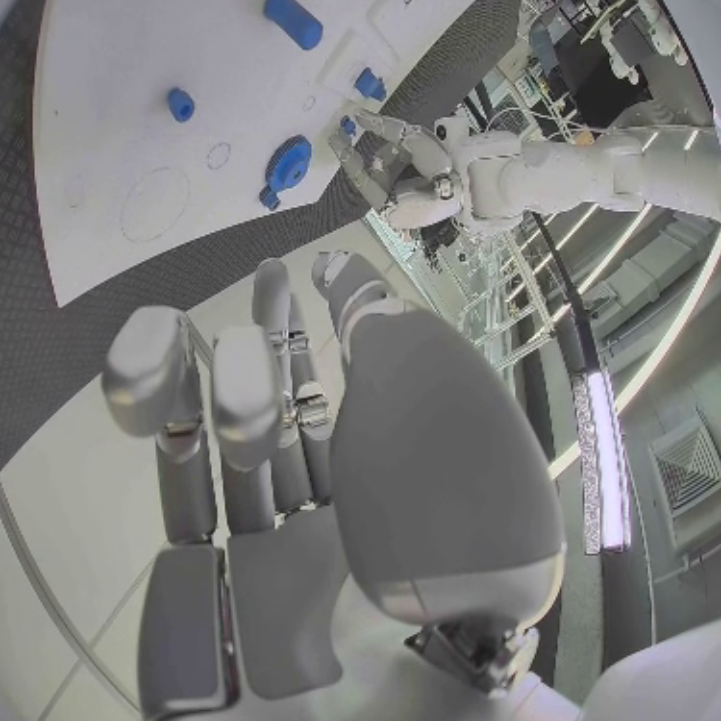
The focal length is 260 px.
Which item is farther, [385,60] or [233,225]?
[233,225]

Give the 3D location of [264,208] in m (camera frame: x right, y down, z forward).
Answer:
(-0.131, -0.164, 0.313)

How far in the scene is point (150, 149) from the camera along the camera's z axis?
11.7cm

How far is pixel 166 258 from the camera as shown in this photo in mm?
219

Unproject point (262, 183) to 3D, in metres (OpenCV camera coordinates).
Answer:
(-0.116, -0.167, 0.265)

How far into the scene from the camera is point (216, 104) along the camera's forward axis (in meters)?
0.133

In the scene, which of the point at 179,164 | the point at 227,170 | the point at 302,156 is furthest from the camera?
the point at 302,156

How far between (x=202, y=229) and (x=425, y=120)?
496mm

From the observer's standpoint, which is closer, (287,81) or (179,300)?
(287,81)

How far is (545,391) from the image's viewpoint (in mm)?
2069

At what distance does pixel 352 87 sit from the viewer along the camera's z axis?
223 millimetres

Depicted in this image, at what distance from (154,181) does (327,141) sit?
0.742ft

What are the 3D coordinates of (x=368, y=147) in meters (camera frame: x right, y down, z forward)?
(0.014, -0.301, 0.396)

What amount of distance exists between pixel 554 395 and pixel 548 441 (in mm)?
387

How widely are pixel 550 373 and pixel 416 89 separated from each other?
255.7 centimetres

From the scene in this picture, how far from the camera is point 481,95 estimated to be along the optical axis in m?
0.556

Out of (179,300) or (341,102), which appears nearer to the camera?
(341,102)

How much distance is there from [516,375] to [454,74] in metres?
2.460

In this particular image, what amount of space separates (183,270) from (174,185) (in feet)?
0.400

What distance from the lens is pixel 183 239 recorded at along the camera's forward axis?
8.72 inches

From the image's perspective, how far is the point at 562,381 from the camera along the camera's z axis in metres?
1.973

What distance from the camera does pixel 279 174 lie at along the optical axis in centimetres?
25.1

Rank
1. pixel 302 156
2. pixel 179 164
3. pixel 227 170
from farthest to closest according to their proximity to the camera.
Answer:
pixel 302 156 > pixel 227 170 > pixel 179 164
